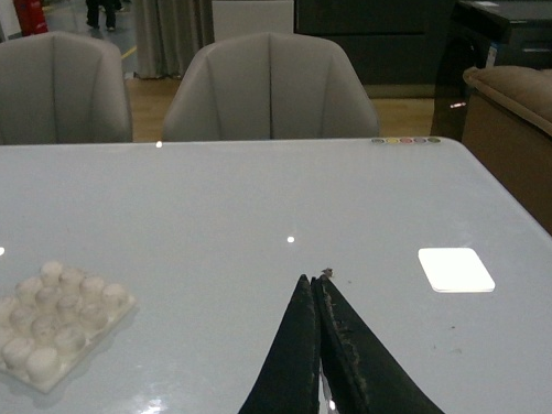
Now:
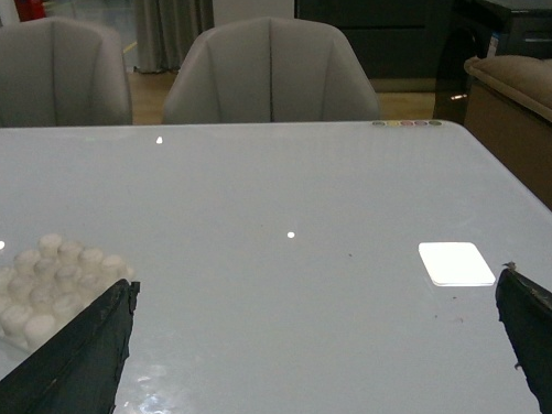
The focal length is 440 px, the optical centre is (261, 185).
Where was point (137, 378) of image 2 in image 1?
[138, 413]
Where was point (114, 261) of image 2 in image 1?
[115, 290]
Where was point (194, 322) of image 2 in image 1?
[194, 353]
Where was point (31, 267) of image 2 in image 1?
[33, 296]
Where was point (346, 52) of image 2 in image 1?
[345, 67]
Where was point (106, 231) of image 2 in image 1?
[107, 256]
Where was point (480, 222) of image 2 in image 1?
[478, 246]
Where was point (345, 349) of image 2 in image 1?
hidden
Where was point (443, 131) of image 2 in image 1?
[441, 148]
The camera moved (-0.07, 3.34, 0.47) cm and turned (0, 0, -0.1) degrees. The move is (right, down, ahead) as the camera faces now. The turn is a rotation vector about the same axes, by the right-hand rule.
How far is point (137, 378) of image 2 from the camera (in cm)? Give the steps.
Same point in image 1: (138, 413)
Lens distortion: small
Without the rotation = (138, 413) rotated by (0, 0, 0.1) degrees = (138, 413)
Shift in y = 413 - 378 = 35 px
Pixels from centre = 413 - 185 = 228 px
Depth = (focal length × move down - pixels from centre × move ahead) / shift = (440 × 3.34 - 228 × 0.47) / 35 = (1469.6 - 107.16) / 35 = 1362.44 / 35 = 38.9 cm
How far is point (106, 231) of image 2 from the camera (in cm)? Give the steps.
Same point in image 1: (107, 256)
Lens distortion: small
Without the rotation = (107, 256) rotated by (0, 0, 0.1) degrees = (107, 256)
Shift in y = 256 - 231 = 25 px
Pixels from centre = 256 - 185 = 71 px
Depth = (focal length × move down - pixels from centre × move ahead) / shift = (440 × 3.34 - 71 × 0.47) / 25 = (1469.6 - 33.37) / 25 = 1436.23 / 25 = 57.4 cm
